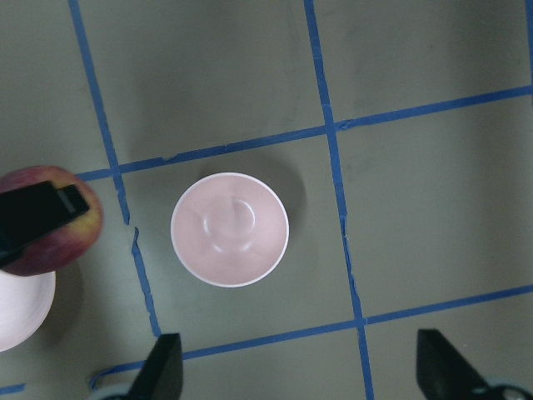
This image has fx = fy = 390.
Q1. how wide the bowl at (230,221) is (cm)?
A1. 13.4cm

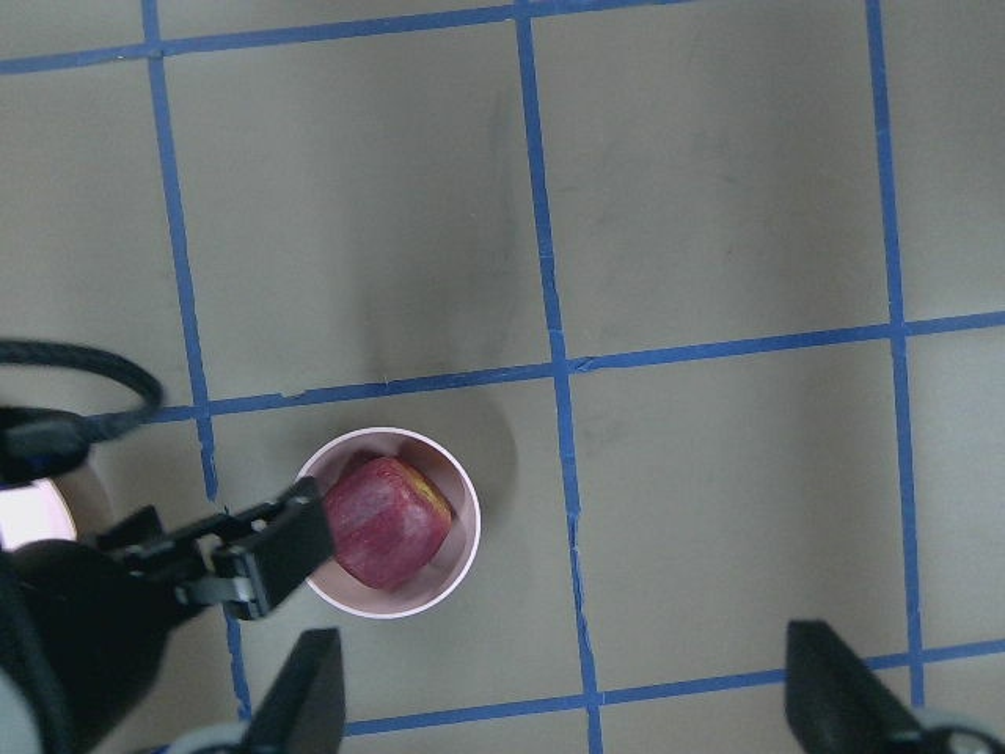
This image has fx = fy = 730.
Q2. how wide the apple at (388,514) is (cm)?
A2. 7.6cm

